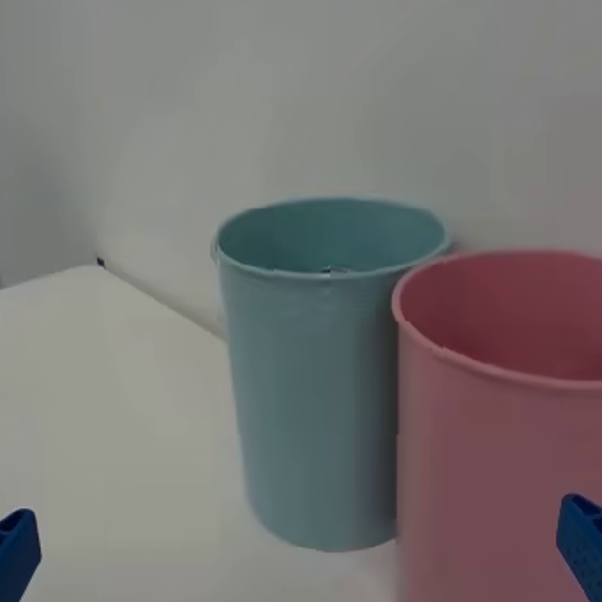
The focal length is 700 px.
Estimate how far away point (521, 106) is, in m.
0.443
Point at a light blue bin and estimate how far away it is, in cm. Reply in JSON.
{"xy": [329, 375], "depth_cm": 44.0}
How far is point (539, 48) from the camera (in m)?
0.421
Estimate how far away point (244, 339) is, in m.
0.464
